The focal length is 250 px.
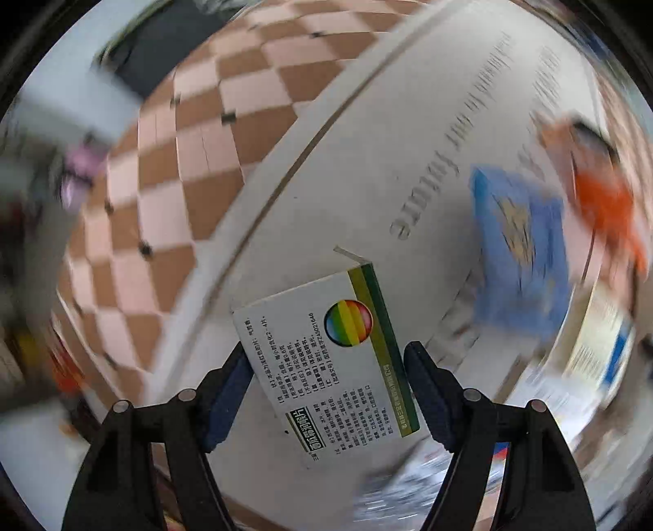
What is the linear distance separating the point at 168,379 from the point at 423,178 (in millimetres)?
205

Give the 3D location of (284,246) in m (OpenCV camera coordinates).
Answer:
(-0.023, -0.016, 0.131)

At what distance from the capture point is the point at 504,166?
4.58 inches

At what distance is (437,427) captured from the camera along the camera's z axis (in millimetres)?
69

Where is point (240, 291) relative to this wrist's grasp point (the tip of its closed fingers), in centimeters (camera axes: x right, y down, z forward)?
(-4.8, -2.7, 0.2)

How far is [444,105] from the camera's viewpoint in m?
0.123

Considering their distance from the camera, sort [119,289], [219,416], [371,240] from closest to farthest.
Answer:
[219,416] < [371,240] < [119,289]

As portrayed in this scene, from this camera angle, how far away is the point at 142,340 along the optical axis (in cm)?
14.2

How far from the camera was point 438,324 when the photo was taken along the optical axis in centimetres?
12.1

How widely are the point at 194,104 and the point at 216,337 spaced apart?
0.182 meters

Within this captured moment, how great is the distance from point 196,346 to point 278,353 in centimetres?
6.8

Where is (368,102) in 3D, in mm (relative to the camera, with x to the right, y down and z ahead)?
(26, -111, 130)

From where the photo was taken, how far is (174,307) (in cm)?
13.8

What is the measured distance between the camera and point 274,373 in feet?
0.339

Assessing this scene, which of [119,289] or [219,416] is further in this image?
[119,289]

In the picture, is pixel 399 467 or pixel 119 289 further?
pixel 119 289

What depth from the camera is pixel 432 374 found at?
8.5cm

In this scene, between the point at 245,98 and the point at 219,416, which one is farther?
the point at 245,98

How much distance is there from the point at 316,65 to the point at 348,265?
151mm

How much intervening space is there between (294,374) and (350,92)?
169 mm

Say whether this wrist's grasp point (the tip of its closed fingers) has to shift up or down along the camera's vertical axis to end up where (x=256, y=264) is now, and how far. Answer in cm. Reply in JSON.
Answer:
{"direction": "up", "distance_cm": 4.2}

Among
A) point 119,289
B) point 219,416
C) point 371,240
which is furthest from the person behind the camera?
point 119,289

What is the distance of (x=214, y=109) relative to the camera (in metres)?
0.143

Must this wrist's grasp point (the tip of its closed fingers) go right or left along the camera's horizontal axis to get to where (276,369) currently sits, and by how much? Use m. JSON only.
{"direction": "left", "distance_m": 0.022}

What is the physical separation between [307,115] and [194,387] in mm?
188

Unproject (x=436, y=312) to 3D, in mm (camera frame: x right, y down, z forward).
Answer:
(56, 18, 121)

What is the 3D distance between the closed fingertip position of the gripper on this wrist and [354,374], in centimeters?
3.1
